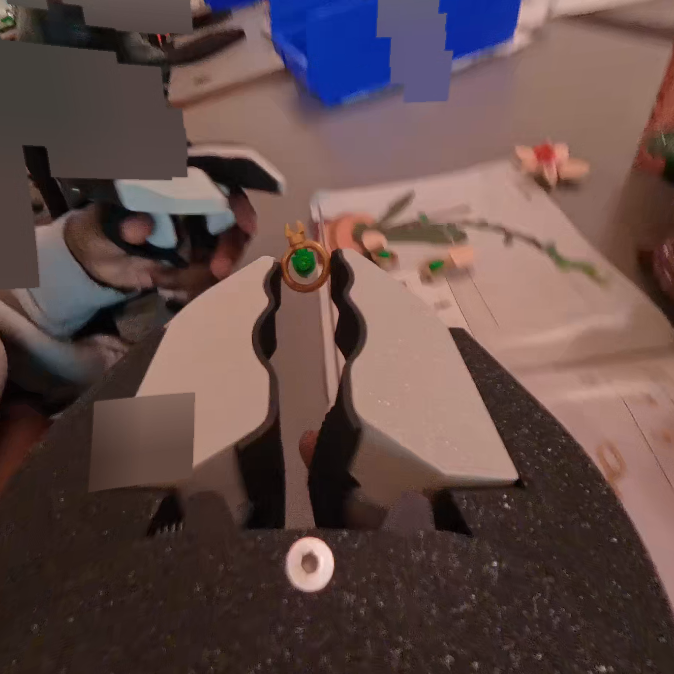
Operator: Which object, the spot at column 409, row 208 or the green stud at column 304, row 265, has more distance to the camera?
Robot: spot at column 409, row 208
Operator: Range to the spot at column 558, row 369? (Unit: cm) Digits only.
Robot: 21
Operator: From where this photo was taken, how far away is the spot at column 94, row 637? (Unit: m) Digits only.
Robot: 0.05
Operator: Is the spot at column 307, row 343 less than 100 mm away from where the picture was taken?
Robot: nope
